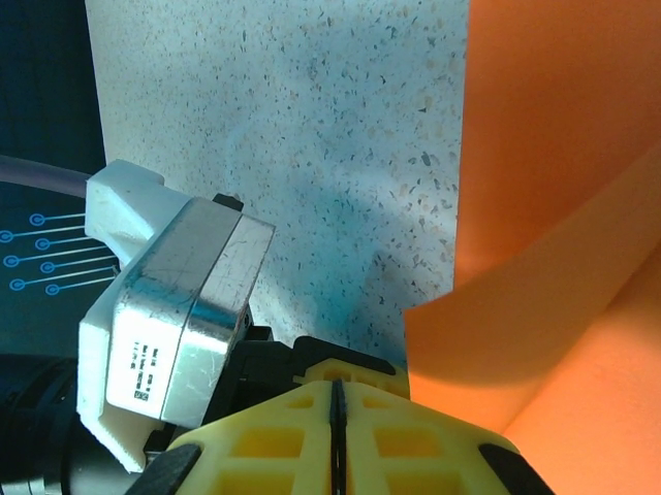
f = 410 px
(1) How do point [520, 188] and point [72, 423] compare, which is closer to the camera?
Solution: Point [520, 188]
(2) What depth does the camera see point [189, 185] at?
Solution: Roughly 0.315 m
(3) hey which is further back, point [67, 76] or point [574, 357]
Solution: Point [67, 76]
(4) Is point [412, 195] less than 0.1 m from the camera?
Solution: Nope
